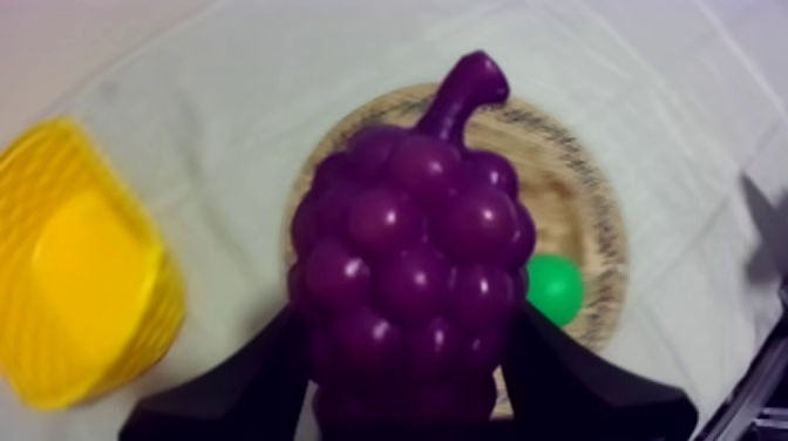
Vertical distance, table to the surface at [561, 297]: 0.06 metres
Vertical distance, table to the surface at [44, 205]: 0.03 metres
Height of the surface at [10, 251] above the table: 0.04 metres
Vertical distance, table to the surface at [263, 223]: 0.00 metres
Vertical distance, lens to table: 0.40 metres
